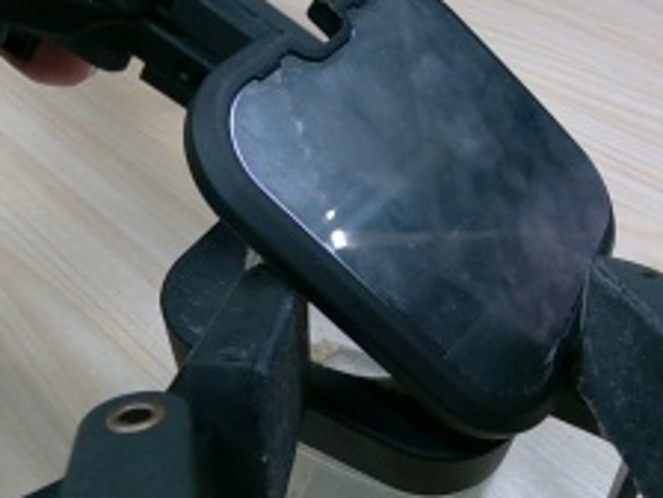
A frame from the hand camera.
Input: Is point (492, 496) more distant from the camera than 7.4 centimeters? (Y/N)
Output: Y
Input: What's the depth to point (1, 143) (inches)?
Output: 11.6
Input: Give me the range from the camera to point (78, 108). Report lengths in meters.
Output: 0.315
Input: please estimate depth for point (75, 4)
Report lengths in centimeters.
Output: 11.7
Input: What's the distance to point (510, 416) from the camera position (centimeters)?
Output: 9.0
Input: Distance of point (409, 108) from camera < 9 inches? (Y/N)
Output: Y
